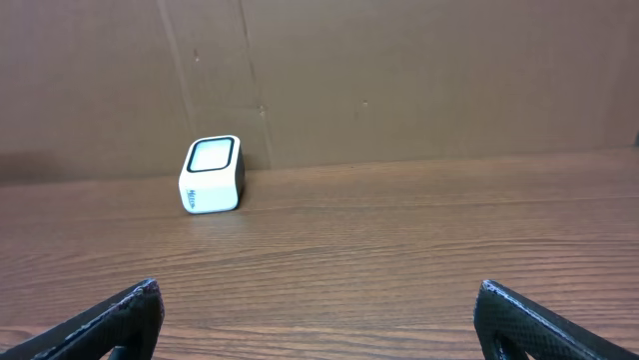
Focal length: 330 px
- State the lateral offset of the scanner with respect to the gripper tips. Use inches. Tell me briefly.
- Best guess: 6.5 inches left.
- Given the gripper's current pointing direction, how far ahead of the fingertips is the scanner, in inches? Tell me briefly.
- That'd be 15.3 inches.
